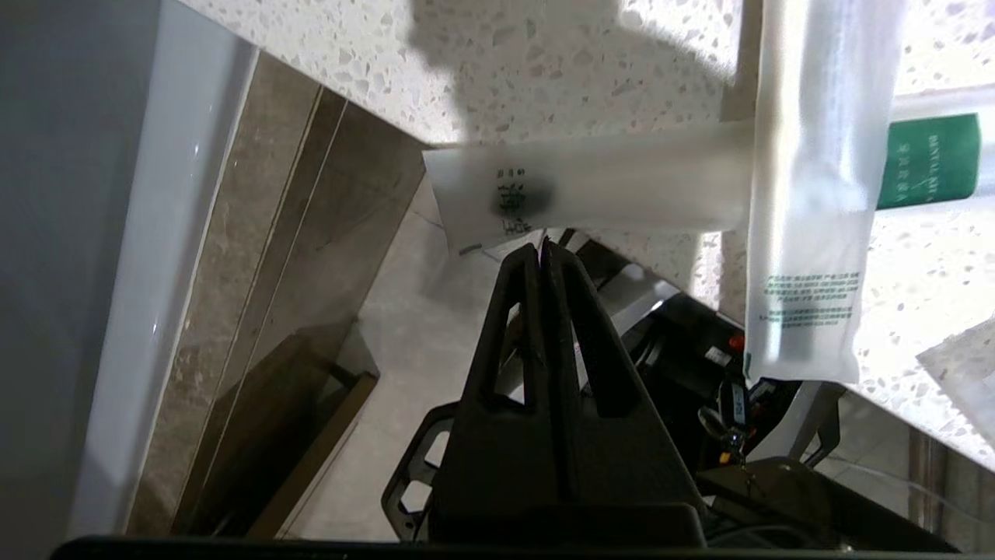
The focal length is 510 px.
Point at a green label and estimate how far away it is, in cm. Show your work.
Pixel: (934, 145)
Opposite edges: (923, 119), (932, 201)
Apparent size = sqrt((932 - 923)^2 + (201 - 119)^2) = 82 px
Actual size ≈ 2.4 cm
Distance from the camera = focal length * actual size / apparent size = 510 * 2.4 / 82 = 14.9 cm
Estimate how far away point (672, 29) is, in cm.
15.2
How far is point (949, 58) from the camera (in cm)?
14.6
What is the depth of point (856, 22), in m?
0.137
